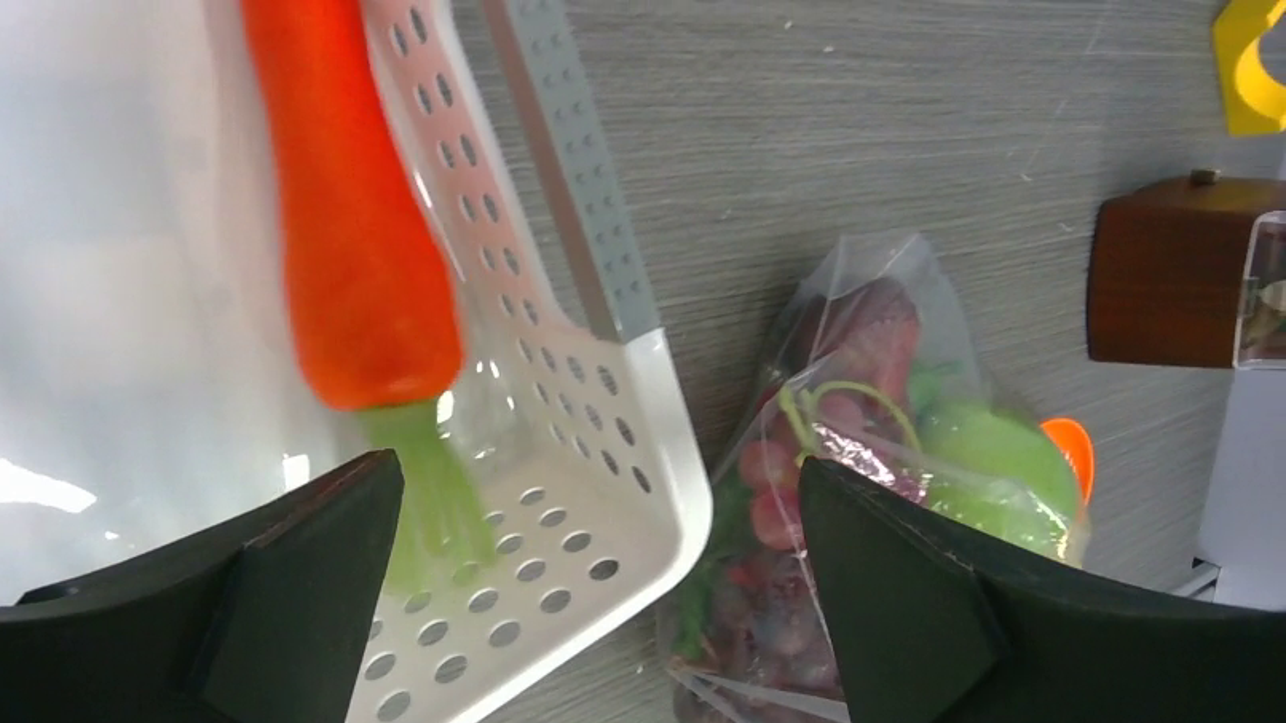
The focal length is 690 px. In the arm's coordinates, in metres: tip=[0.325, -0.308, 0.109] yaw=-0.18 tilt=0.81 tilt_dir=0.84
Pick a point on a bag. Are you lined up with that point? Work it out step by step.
Bag: pixel (879, 402)
Going straight down, the gripper lands at: (467, 393)
Gap right in the image ~ 0.130 m
Gap up in the image ~ -0.007 m
Image right, in the arm's axes = (cos(yaw), sin(yaw)) = (cos(-0.18), sin(-0.18)) = (0.984, -0.179)
Image up, in the arm's axes = (-sin(yaw), cos(yaw)) = (0.179, 0.984)
Move = gap right * image right + gap up * image up = 0.130 * (0.984, -0.179) + (-0.007) * (0.179, 0.984) = (0.127, -0.030) m
Target = tip + move = (0.325, -0.308) + (0.127, -0.030) = (0.452, -0.338) m
Length of the move = sqrt(0.127**2 + (-0.030)**2) = 0.130 m
Lined up (within 0.02 m)? 0.130 >= 0.02, so no
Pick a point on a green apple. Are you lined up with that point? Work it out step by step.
Green apple: pixel (1005, 485)
Going straight down, the gripper lands at: (467, 393)
Gap right in the image ~ 0.168 m
Gap up in the image ~ -0.035 m
Image right, in the arm's axes = (cos(yaw), sin(yaw)) = (cos(-0.18), sin(-0.18)) = (0.984, -0.179)
Image up, in the arm's axes = (-sin(yaw), cos(yaw)) = (0.179, 0.984)
Move = gap right * image right + gap up * image up = 0.168 * (0.984, -0.179) + (-0.035) * (0.179, 0.984) = (0.159, -0.065) m
Target = tip + move = (0.325, -0.308) + (0.159, -0.065) = (0.484, -0.373) m
Length of the move = sqrt(0.159**2 + (-0.065)**2) = 0.172 m
Lined up (within 0.02 m)? 0.172 >= 0.02, so no
